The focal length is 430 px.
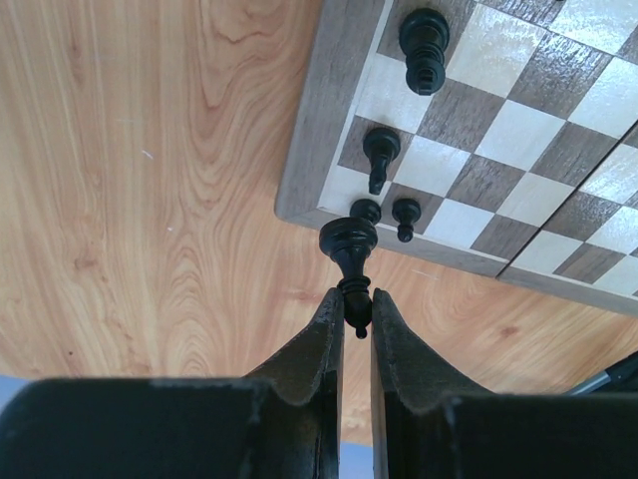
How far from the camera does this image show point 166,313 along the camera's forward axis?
403 mm

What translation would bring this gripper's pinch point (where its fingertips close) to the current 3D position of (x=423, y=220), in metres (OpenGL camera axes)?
(0.044, 0.030, -0.089)

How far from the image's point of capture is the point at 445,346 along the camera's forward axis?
1.253ft

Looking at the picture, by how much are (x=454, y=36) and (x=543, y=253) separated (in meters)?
0.142

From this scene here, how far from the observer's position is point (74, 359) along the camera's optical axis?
0.504m

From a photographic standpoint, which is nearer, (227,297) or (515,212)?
(515,212)

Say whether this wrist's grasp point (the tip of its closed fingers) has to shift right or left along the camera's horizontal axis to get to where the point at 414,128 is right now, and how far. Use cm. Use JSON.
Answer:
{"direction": "right", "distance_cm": 3.0}

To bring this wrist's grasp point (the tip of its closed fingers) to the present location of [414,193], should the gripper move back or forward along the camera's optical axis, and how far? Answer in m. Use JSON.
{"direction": "forward", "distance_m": 0.076}

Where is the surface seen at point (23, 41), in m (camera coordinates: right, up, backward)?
(-0.144, 0.097, -0.227)

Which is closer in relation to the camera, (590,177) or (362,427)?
(362,427)

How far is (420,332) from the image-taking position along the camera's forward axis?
370mm

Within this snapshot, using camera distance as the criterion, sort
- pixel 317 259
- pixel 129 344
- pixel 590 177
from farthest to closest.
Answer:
1. pixel 129 344
2. pixel 317 259
3. pixel 590 177

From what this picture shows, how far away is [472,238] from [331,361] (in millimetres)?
180

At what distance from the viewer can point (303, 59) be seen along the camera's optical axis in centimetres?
20.9

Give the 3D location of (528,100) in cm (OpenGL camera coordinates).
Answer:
(9.1, 6.0, -17.7)

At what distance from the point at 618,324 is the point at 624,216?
15.7 centimetres

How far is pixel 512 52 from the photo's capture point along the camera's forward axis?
165mm

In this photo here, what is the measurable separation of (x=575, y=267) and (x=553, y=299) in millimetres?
74

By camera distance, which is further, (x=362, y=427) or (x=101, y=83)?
(x=101, y=83)

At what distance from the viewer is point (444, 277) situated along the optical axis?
310mm

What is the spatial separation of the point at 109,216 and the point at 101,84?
105 mm

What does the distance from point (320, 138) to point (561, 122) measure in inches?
4.36

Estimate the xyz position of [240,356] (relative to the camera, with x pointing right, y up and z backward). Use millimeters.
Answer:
(-78, -119, -446)

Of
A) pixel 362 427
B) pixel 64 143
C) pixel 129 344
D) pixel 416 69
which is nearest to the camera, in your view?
pixel 362 427

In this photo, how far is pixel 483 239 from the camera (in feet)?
0.789

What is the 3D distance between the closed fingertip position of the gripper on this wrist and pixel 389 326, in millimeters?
47

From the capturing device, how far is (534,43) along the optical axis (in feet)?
0.527
